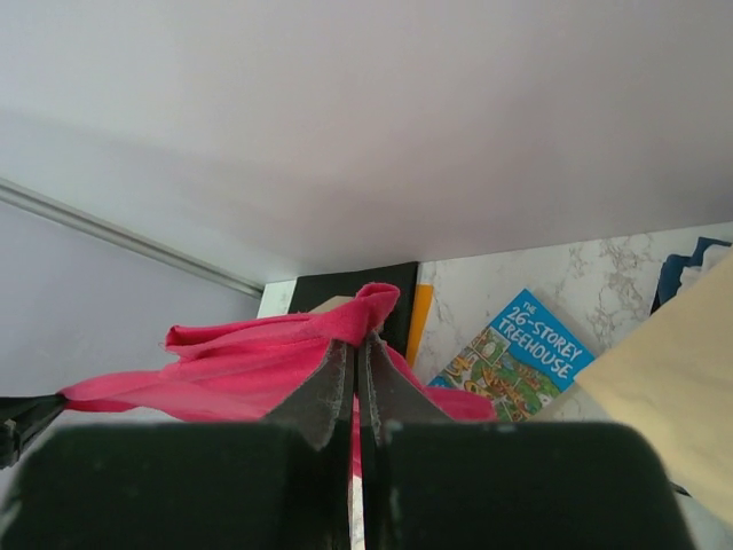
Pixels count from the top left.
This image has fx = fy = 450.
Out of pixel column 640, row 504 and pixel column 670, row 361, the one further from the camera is pixel column 670, row 361.
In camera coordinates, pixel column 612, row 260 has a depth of 52.2 cm.
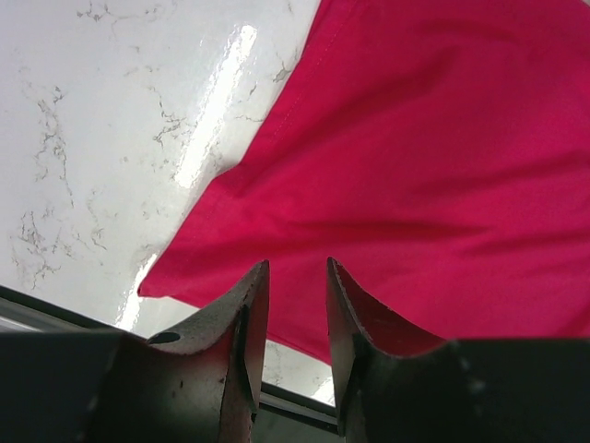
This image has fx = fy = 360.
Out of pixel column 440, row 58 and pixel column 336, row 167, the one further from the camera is pixel column 336, row 167.
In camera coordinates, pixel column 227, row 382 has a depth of 6.8 cm.
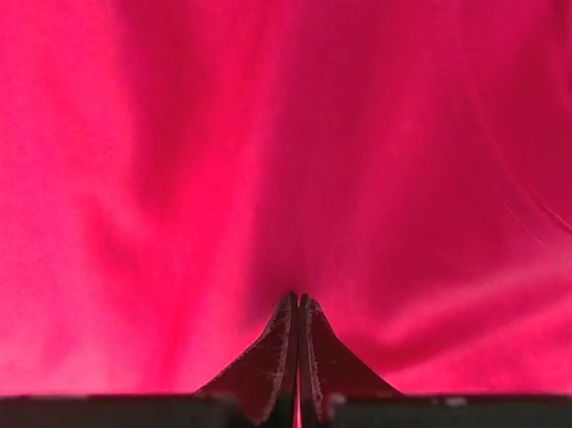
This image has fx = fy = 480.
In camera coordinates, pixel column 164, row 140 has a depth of 12.8 cm.
